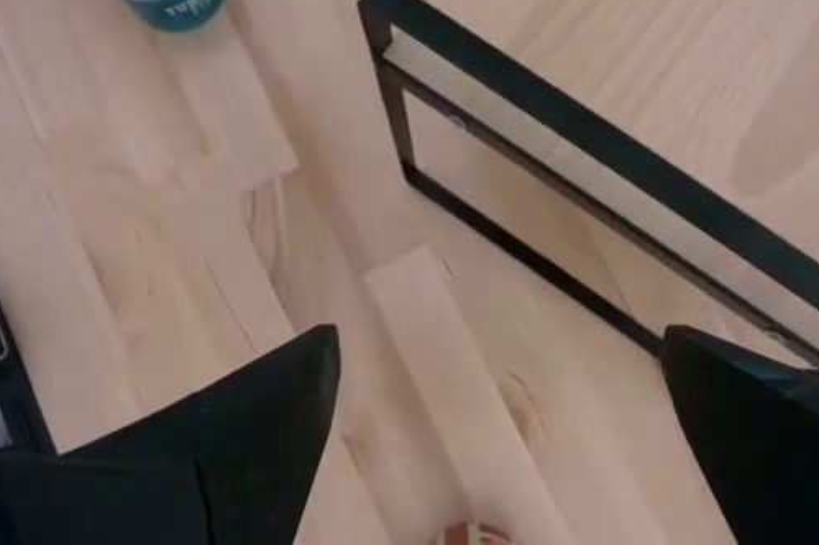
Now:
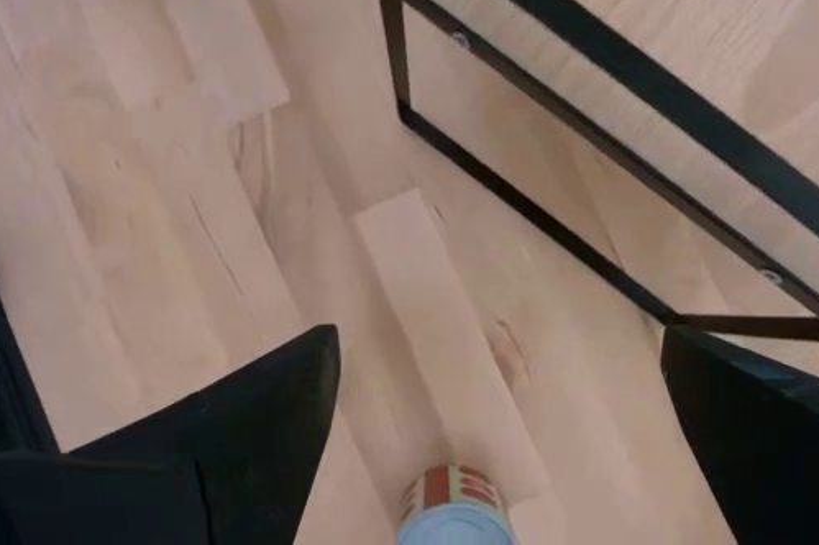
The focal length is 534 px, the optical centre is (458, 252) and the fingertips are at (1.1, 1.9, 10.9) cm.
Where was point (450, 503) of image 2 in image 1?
out of view
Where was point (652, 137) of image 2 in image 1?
[643, 208]
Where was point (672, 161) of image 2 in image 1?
[665, 231]
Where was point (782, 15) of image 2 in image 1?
[763, 85]
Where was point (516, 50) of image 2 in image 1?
[507, 130]
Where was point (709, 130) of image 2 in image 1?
[695, 211]
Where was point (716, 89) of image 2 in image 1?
[702, 159]
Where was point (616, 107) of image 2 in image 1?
[606, 182]
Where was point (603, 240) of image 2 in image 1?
[612, 289]
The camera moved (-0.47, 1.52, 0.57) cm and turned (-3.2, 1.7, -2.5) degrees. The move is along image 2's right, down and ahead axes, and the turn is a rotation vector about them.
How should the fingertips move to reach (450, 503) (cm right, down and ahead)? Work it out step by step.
Match in image 1: out of view, so can't triangulate
Depth by eye ≈ 24.6 cm
Right of the camera = (x - centre x) · depth / focal length = (450 - 458) · 24.6 / 534 = -0.4 cm
Down from the camera = (y - centre y) · depth / focal length = (503 - 252) · 24.6 / 534 = 11.6 cm
From the fingertips = (right, down, depth) - fingertips = (-0.4, 11.6, 24.6) - (1.1, 1.9, 10.9) = (-1.5, 9.7, 13.7) cm
Between the fingers? no
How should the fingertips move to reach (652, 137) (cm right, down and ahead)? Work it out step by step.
Match in image 1: (643, 208)
Lens distortion: small
With the camera's turn undone = (643, 208) rotated by (3.2, -1.7, 2.5) degrees = (629, 186)
Disparity in y = 186 - 137 = 49 px
Pixels from centre = 186 - 252 = -66 px
Depth = (focal length · move down - pixels from centre · move ahead) / disparity = (534 · 1.52 - (-66) · 0.57) / 49 = (811.68 - (-37.62)) / 49 = 849.3 / 49 = 17.3 cm
Right of the camera = (x - centre x) · depth / focal length = (652 - 458) · 17.3 / 534 = 6.3 cm
Down from the camera = (y - centre y) · depth / focal length = (137 - 252) · 17.3 / 534 = -3.7 cm
From the fingertips = (right, down, depth) - fingertips = (6.3, -3.7, 17.3) - (1.1, 1.9, 10.9) = (5.2, -5.6, 6.4) cm
Between the fingers? no
